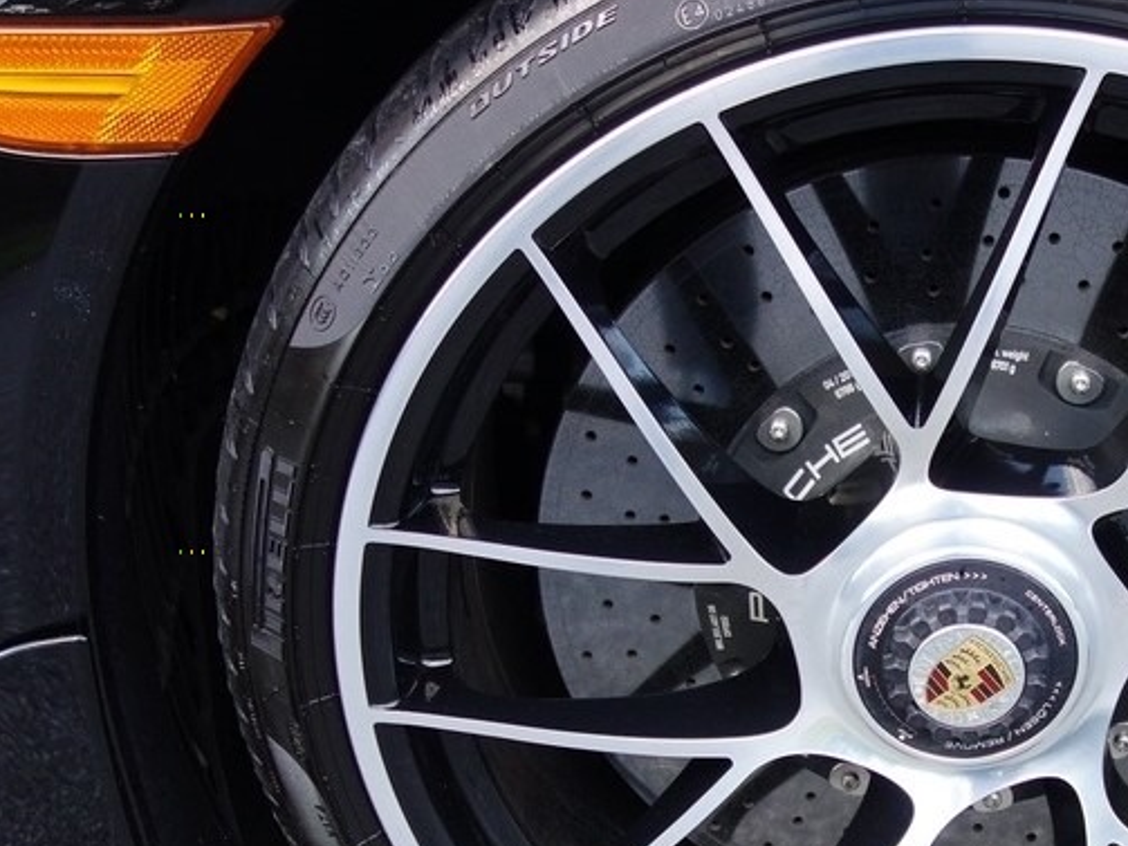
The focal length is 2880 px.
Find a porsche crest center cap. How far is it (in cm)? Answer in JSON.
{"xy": [965, 658], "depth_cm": 128.7}
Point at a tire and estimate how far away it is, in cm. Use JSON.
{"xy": [942, 467], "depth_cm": 127.6}
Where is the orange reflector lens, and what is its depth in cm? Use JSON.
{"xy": [61, 81], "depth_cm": 118.8}
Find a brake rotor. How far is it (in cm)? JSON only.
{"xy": [808, 799], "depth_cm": 148.0}
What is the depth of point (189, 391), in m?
1.32
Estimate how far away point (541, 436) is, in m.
1.41
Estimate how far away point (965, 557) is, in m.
1.27
